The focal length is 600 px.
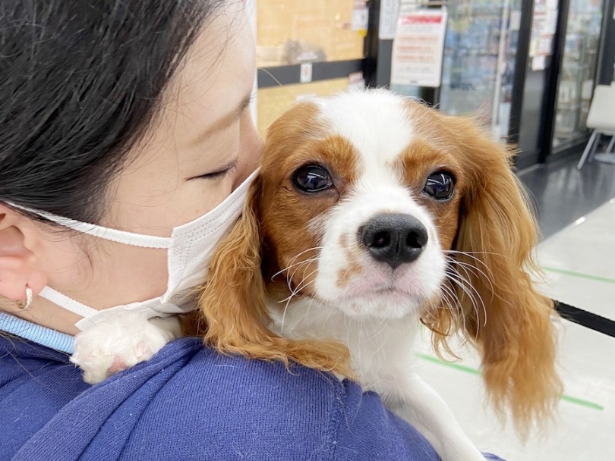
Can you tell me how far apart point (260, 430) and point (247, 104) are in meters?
0.38

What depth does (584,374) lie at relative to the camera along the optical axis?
6.70 feet

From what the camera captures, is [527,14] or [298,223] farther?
[527,14]

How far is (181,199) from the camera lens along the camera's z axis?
2.31 feet

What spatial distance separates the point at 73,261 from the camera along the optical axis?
0.69 m

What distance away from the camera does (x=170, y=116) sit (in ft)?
2.10

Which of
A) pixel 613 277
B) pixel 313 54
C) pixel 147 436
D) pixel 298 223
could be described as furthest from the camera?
pixel 313 54

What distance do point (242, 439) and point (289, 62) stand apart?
288 cm

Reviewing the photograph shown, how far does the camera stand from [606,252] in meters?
3.10

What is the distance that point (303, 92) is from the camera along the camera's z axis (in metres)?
3.29

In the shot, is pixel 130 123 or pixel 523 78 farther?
pixel 523 78

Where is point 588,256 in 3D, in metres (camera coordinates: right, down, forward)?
(1.44, 0.13, 3.06)

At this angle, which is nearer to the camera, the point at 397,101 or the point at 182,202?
the point at 182,202

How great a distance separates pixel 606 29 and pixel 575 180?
2286mm

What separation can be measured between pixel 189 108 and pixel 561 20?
5.61 meters

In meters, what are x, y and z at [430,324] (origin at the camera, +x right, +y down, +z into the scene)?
(0.21, 0.16, 1.03)

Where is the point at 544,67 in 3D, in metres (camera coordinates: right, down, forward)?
(2.17, -1.49, 5.45)

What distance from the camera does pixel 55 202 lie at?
632 mm

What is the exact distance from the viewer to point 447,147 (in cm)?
94

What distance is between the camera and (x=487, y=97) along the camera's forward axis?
5004mm

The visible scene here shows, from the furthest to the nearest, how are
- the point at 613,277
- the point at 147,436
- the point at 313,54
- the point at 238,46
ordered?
the point at 313,54, the point at 613,277, the point at 238,46, the point at 147,436

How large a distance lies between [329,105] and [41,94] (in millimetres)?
473

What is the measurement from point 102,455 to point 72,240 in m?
0.24
